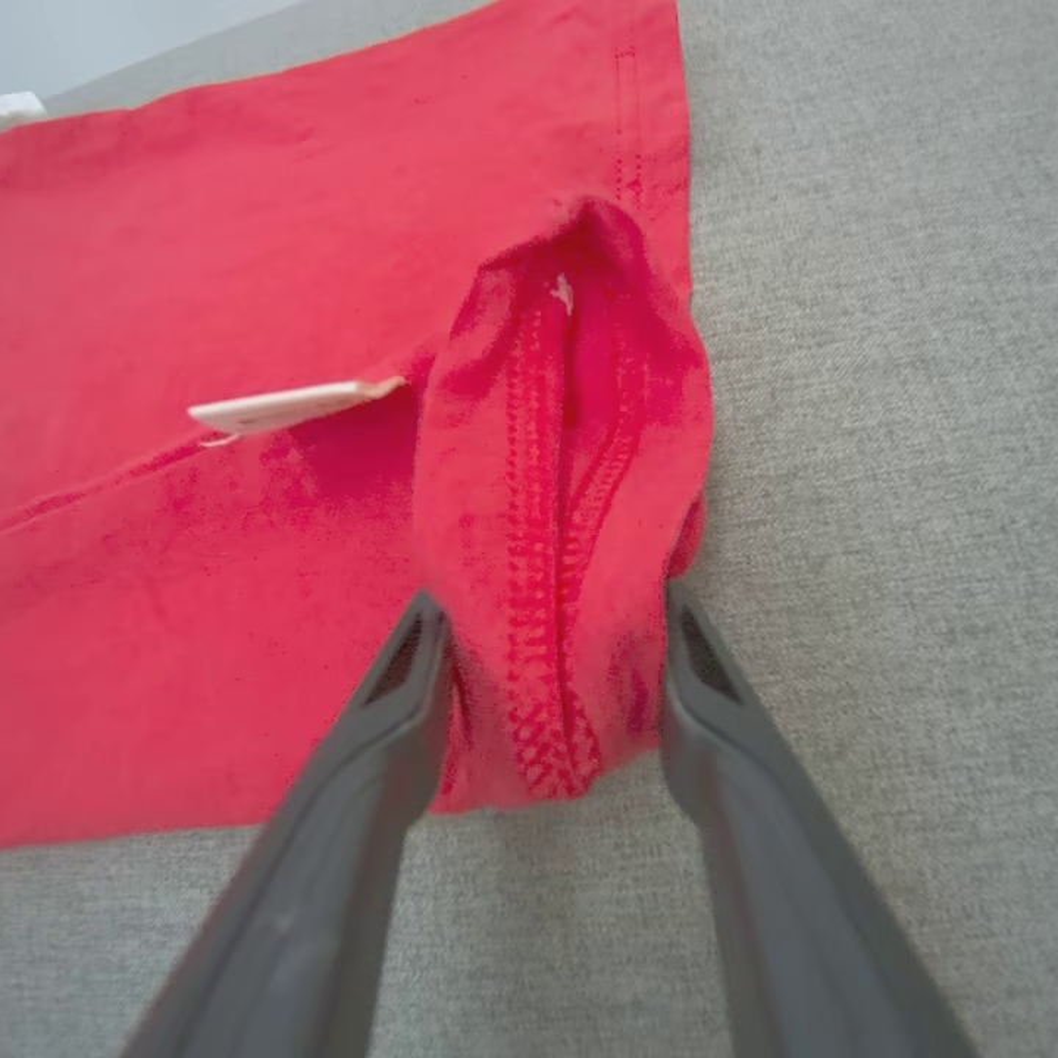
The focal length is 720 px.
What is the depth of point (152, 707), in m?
0.154
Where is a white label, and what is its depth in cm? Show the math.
Location: (291, 407)
Edges: (201, 423), (392, 391)
Size in pixels = √((392 − 201)² + (423 − 391)²) = 194 px
Actual size ≈ 3.9 cm
Distance = focal length × actual size ÷ size in pixels = 720 × 3.9 ÷ 194 = 14.5 cm
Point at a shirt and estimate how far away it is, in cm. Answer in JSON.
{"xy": [75, 369], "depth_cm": 19.8}
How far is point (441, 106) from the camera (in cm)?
21.2
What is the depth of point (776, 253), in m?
0.159
